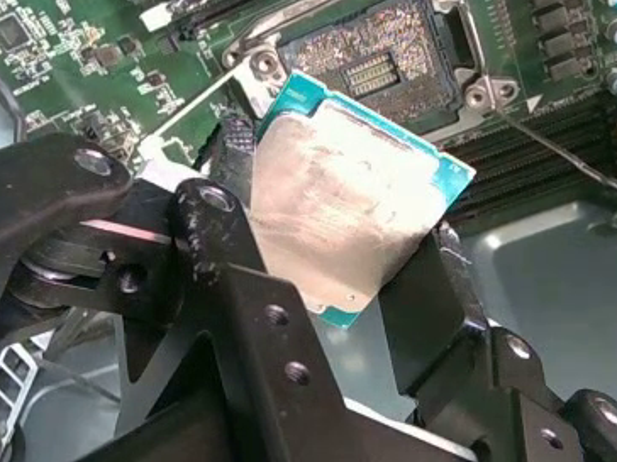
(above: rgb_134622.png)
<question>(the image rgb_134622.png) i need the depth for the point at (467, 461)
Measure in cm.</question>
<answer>about 9.1 cm</answer>
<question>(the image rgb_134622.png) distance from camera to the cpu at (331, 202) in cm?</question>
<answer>about 14.2 cm</answer>
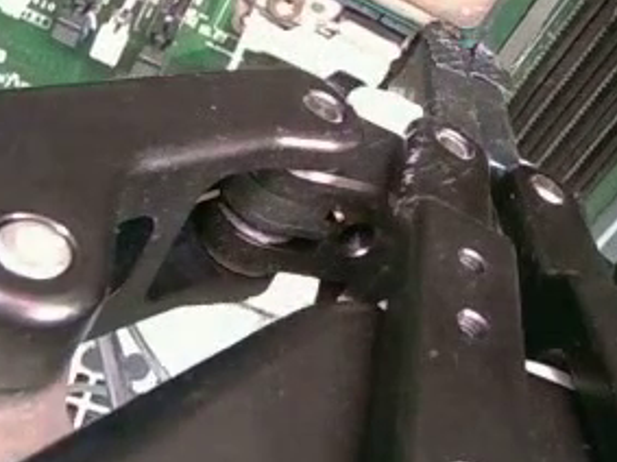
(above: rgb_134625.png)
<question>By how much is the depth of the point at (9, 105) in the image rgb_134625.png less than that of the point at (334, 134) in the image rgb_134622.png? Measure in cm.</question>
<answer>5.2 cm</answer>
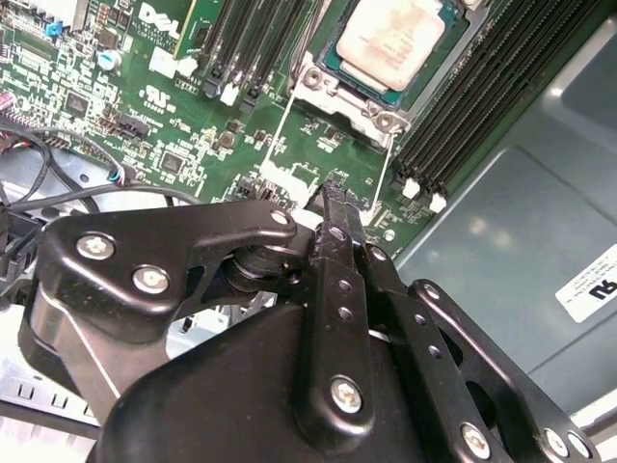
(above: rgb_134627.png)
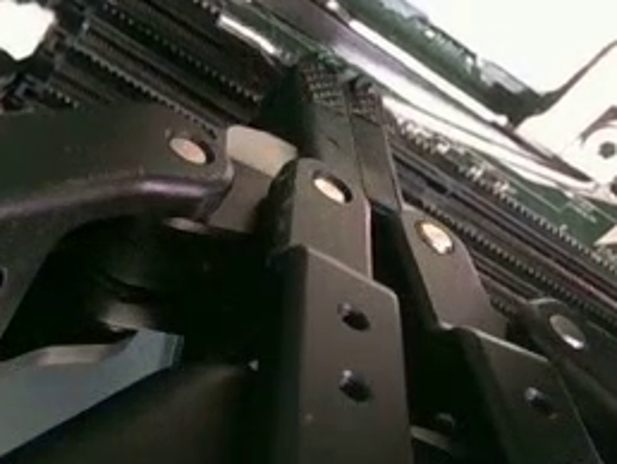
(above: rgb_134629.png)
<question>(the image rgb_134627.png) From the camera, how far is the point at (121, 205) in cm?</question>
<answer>about 26.2 cm</answer>
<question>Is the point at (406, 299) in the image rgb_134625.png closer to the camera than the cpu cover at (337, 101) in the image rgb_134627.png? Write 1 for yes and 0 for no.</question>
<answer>1</answer>
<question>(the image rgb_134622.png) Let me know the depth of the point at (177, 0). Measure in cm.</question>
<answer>about 23.9 cm</answer>
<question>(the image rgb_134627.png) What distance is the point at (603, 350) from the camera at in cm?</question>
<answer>about 13.0 cm</answer>
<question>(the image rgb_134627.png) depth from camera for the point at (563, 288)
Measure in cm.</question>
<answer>about 15.4 cm</answer>
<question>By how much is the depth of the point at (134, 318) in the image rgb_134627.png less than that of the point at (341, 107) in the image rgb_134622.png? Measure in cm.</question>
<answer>7.0 cm</answer>
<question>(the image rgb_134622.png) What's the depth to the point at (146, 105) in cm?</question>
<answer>about 27.4 cm</answer>
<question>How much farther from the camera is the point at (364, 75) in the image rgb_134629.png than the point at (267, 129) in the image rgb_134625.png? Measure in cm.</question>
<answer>6.1 cm</answer>
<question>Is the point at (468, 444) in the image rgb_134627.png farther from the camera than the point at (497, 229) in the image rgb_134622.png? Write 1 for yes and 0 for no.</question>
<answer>0</answer>
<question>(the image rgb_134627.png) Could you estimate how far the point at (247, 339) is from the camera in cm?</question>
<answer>about 7.1 cm</answer>
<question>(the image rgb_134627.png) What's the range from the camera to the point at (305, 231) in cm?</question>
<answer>about 12.5 cm</answer>
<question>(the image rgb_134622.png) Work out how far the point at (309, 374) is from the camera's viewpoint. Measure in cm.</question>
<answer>about 8.0 cm</answer>
